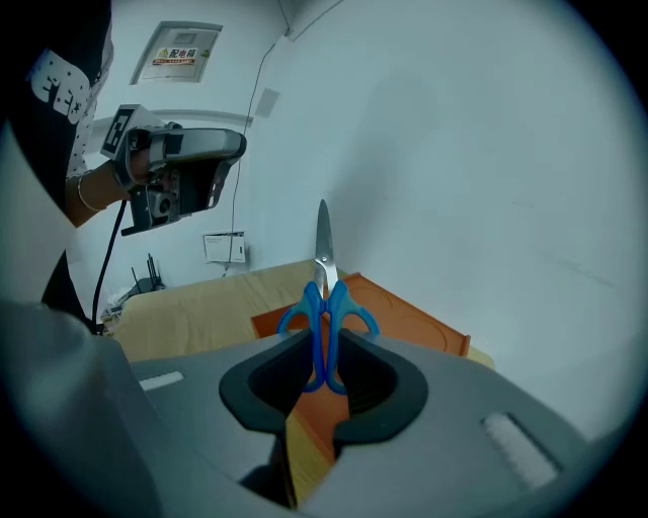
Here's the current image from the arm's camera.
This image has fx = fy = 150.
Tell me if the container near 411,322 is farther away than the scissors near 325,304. yes
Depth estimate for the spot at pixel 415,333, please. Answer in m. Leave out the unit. 0.196
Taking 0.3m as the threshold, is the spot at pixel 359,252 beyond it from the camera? yes
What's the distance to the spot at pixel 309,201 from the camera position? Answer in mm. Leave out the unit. 570
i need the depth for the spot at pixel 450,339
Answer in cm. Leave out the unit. 17.6
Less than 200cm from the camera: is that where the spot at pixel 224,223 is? yes
